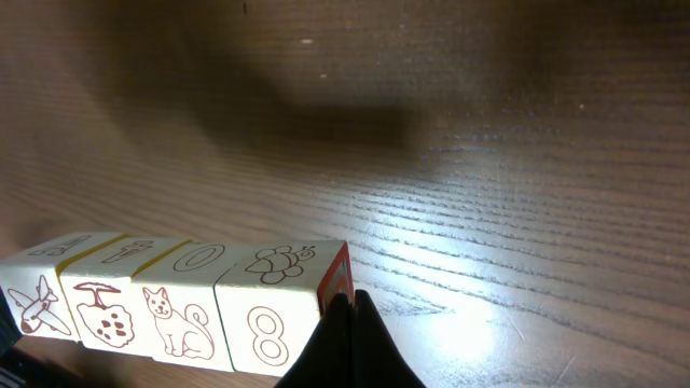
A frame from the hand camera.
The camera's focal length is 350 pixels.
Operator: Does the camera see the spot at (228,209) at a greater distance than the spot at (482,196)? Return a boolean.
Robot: true
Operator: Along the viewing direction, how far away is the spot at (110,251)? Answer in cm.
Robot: 12.1 centimetres
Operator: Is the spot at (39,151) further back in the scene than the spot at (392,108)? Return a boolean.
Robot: true
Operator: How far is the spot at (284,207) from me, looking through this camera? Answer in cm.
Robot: 19.4 centimetres
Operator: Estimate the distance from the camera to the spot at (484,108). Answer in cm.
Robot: 14.0 centimetres
